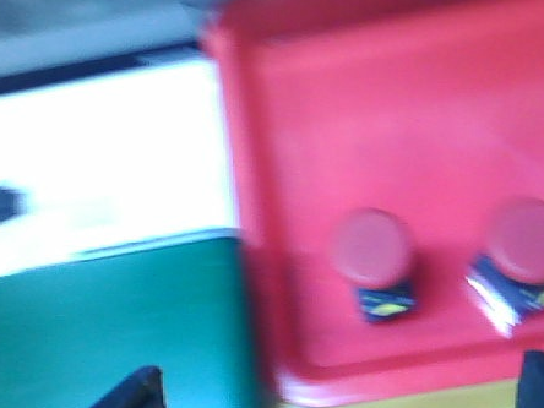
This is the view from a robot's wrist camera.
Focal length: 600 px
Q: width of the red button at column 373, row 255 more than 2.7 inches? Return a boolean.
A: False
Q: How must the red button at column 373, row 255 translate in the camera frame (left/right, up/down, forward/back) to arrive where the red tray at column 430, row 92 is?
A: Right 1.7 inches, up 4.0 inches, forward 4.4 inches.
